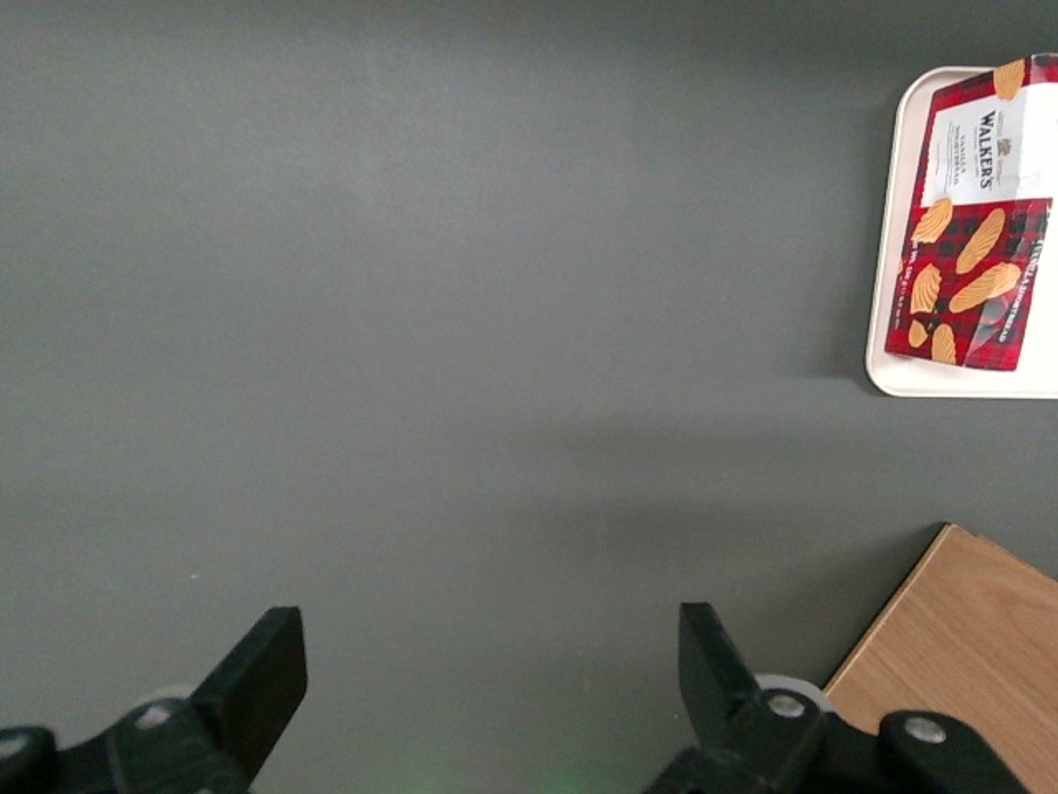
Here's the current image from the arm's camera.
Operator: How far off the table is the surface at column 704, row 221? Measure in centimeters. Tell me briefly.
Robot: The surface at column 704, row 221 is 0.0 cm above the table.
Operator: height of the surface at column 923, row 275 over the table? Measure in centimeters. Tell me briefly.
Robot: Measured up from the table, the surface at column 923, row 275 is at 3.0 cm.
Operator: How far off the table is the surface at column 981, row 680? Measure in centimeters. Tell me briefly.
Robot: Relative to the table, the height of the surface at column 981, row 680 is 13.2 cm.
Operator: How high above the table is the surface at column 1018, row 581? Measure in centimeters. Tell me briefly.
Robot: Relative to the table, the height of the surface at column 1018, row 581 is 10.1 cm.
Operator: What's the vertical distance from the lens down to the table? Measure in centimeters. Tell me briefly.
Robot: The lens's height over the table is 55.5 cm.
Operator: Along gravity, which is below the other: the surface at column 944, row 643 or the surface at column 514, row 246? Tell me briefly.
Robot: The one that's lower is the surface at column 514, row 246.
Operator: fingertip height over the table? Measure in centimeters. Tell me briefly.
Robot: The tool tip's height over the table is 40.8 cm.
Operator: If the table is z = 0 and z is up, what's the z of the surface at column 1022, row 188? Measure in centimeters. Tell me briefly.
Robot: Measured up from the table, the surface at column 1022, row 188 is at 9.8 cm.
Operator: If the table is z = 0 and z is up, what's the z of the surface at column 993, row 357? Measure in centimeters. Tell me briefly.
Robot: Relative to the table, the height of the surface at column 993, row 357 is 9.8 cm.
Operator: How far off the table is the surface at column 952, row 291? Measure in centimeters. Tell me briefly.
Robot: Measured up from the table, the surface at column 952, row 291 is at 6.3 cm.
